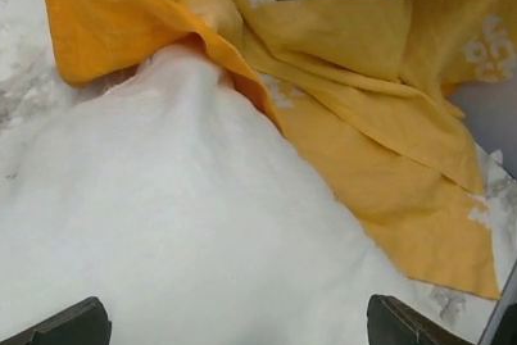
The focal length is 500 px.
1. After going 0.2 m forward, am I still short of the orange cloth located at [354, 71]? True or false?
True
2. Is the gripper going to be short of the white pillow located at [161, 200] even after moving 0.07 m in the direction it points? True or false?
False
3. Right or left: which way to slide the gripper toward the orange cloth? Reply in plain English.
With respect to the fingers, the orange cloth is located on the right.
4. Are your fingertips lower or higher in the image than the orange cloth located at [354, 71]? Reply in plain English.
In the image, the fingertips appear lower than the orange cloth located at [354, 71].
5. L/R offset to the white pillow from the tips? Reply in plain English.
The left/right gap between the gripper fingers and the white pillow measures 0.031 m left.
